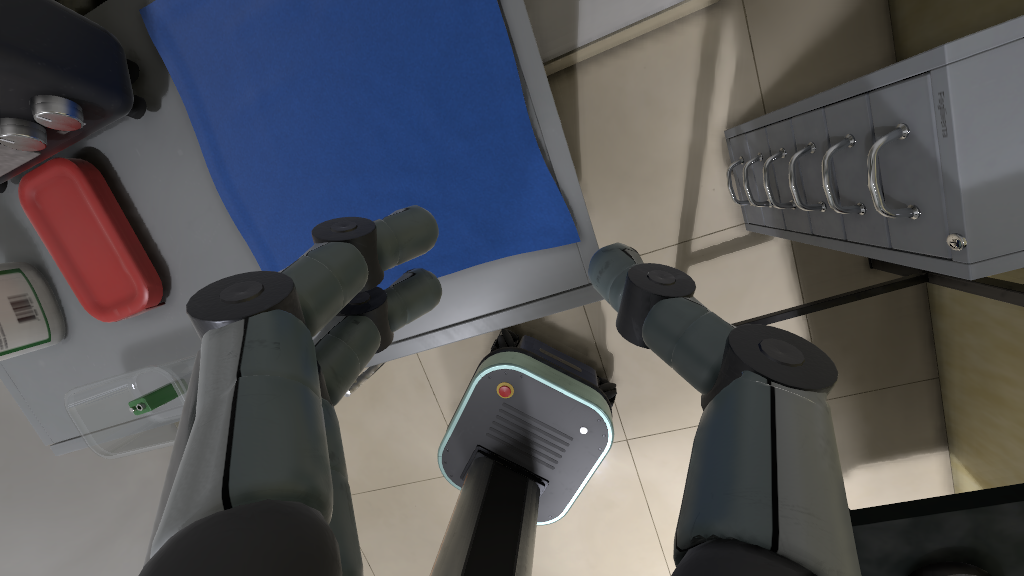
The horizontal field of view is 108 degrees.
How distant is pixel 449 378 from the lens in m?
1.318

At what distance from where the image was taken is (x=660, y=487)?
4.262 ft

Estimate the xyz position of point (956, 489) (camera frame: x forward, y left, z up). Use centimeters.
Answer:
(114.0, -135.3, -61.3)

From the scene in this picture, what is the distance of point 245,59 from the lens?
34.5cm

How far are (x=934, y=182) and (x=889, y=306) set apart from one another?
804 millimetres

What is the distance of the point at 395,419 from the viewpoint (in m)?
1.396

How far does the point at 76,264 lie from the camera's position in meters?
0.410

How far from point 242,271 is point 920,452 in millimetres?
1773

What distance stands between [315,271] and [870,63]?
136.3 centimetres

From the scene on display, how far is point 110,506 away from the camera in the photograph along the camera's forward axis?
1.218m

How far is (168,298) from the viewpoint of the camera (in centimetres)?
43.0

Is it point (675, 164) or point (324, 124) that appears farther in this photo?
point (675, 164)

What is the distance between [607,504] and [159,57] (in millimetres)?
1564

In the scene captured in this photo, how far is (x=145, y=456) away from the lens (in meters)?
1.339

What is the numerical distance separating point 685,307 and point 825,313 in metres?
1.309

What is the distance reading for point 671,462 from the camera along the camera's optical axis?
49.96 inches

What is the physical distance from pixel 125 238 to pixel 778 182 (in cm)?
109.0

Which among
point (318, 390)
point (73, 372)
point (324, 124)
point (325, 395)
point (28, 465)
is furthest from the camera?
point (28, 465)

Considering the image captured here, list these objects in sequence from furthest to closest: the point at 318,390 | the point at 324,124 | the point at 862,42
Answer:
the point at 862,42 → the point at 324,124 → the point at 318,390

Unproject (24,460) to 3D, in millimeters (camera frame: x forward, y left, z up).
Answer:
(1079, 1405, -497)

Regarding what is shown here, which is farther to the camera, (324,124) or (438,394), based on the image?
(438,394)

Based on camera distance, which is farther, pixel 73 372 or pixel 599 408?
pixel 599 408

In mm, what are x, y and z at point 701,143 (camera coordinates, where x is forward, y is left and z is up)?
(1019, -515, 393)
